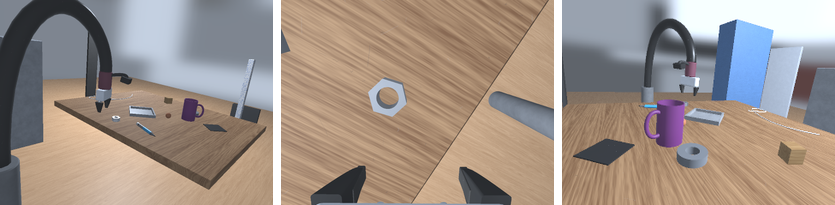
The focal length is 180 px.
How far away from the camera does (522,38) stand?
0.177 meters

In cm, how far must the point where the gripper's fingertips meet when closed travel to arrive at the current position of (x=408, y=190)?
7.5

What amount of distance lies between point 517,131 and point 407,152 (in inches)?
38.05

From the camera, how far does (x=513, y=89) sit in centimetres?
92.7

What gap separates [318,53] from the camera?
0.563 feet

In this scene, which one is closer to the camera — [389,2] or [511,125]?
[389,2]

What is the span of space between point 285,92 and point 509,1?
0.233 meters

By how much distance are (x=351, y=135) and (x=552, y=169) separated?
1260mm

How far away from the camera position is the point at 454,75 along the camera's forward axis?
18.2 centimetres

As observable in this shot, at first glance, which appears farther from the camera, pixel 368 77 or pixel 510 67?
pixel 510 67

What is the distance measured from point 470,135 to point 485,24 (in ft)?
2.855

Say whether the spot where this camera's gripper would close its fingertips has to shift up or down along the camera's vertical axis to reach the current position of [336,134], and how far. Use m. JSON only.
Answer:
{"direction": "up", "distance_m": 0.024}

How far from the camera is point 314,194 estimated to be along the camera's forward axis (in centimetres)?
10.0

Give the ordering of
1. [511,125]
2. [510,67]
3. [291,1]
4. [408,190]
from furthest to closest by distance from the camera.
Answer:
[511,125]
[510,67]
[408,190]
[291,1]

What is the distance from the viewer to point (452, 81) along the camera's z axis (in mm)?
183

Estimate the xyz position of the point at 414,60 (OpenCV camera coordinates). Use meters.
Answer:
(-0.003, -0.041, 0.177)

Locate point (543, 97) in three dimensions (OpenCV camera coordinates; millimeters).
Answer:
(666, -26, 944)

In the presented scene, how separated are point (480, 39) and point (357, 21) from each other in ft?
0.390

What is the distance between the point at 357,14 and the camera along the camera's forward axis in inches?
6.52

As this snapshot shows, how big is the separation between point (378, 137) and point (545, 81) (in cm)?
102.6

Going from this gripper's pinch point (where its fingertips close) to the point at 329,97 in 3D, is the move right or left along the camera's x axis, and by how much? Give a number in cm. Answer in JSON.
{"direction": "left", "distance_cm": 8.5}

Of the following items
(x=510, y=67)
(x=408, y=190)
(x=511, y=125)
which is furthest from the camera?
(x=511, y=125)

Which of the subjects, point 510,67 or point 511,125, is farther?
point 511,125

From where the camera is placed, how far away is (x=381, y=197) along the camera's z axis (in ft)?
0.686

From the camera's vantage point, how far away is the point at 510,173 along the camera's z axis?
40.79 inches

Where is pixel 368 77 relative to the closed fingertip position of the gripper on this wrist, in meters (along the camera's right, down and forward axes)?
(-0.045, -0.083, 0.029)

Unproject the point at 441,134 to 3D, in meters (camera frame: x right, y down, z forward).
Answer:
(0.026, 0.035, 0.195)
